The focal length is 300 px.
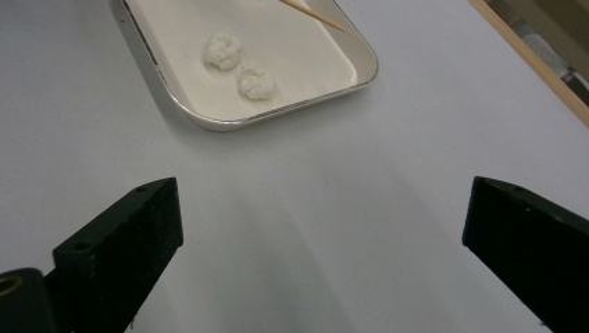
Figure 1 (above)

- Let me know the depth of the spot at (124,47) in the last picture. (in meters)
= 0.178
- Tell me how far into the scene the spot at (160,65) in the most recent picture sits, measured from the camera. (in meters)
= 0.178
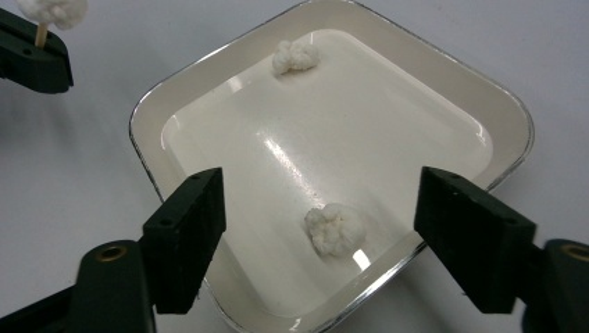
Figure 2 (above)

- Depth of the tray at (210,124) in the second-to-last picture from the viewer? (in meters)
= 0.156
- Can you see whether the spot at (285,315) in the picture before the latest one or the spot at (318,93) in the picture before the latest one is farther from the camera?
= spot at (318,93) in the picture before the latest one
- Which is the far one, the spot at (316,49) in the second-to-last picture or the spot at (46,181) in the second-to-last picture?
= spot at (316,49) in the second-to-last picture
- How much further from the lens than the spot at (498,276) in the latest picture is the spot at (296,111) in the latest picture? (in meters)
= 0.100
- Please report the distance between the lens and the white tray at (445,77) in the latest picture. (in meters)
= 0.150
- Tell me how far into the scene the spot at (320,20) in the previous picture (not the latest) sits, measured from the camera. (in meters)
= 0.245
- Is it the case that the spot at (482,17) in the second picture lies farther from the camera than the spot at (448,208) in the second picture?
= Yes.
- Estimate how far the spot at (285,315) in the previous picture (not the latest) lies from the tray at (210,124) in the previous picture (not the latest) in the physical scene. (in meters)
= 0.101
